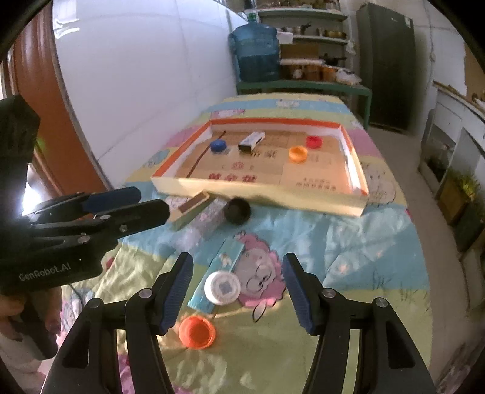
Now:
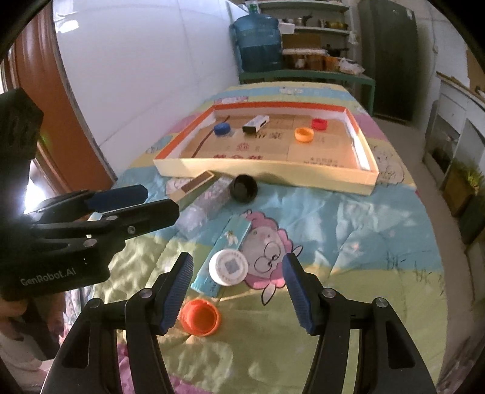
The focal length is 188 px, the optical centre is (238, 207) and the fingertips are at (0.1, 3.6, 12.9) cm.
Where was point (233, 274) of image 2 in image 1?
[226, 294]
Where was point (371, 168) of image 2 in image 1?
[362, 189]
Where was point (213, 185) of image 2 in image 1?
[208, 207]
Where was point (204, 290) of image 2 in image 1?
[200, 308]
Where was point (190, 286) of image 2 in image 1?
[187, 304]
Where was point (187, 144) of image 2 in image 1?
[184, 160]
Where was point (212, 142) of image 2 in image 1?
[208, 159]
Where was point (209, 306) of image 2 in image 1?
[204, 322]
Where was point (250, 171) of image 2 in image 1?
[244, 193]
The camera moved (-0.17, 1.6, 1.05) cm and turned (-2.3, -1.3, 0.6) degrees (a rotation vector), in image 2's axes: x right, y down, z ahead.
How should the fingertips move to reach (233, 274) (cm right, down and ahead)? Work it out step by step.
Same point in image 1: (226, 294)
Lens distortion: too large to triangulate
Depth by eye ≈ 13.8 cm
Right of the camera ≈ -0.4 cm
Down from the camera ≈ 5.1 cm
From the fingertips = (right, down, depth) - fingertips = (-0.4, 5.1, 13.8) - (0.1, 3.6, 12.9) = (-0.5, 1.5, 0.9) cm
If I closed now, would that point be between the fingertips? maybe
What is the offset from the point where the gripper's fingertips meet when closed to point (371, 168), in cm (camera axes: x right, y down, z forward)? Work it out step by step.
Same point in image 1: (362, 189)
Lens distortion: too large to triangulate
Depth by eye ≈ 17.7 cm
Right of the camera ≈ 15.6 cm
Down from the camera ≈ -4.6 cm
From the fingertips = (right, down, depth) - fingertips = (15.6, -4.6, 17.7) - (0.1, 3.6, 12.9) = (15.5, -8.2, 4.8) cm
If I closed now, would that point be between the fingertips? no
